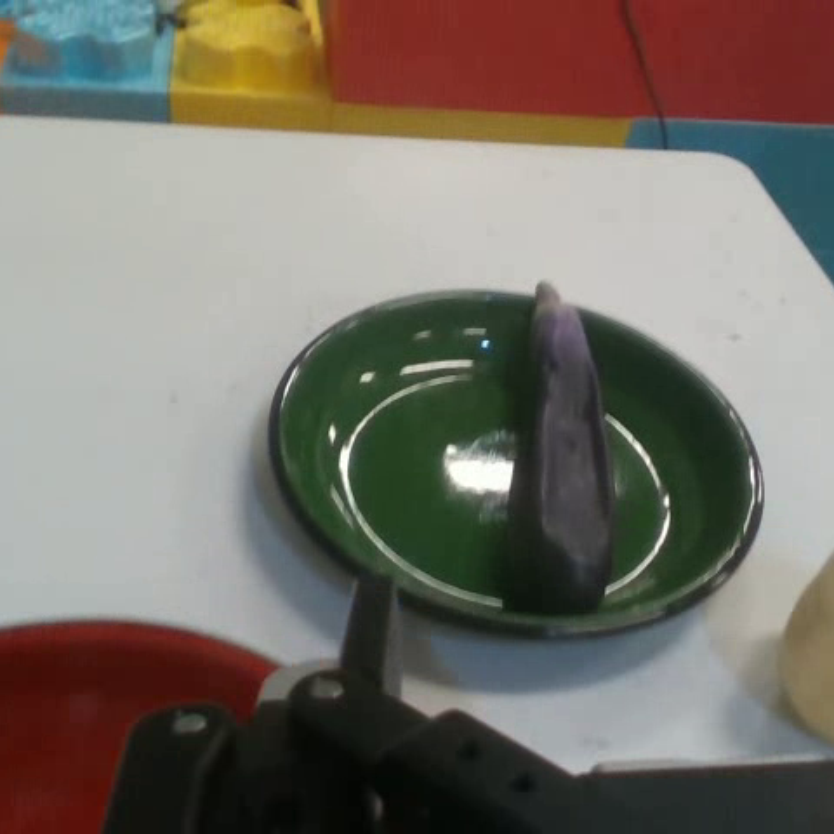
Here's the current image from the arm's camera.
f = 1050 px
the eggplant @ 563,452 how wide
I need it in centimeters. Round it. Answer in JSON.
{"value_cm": 4}

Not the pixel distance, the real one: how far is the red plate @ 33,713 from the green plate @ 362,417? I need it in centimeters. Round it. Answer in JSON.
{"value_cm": 21}

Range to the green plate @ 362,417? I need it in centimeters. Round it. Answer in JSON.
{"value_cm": 51}

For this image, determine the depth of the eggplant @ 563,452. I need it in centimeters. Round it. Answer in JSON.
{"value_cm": 46}

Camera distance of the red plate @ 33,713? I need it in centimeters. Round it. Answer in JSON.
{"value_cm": 36}

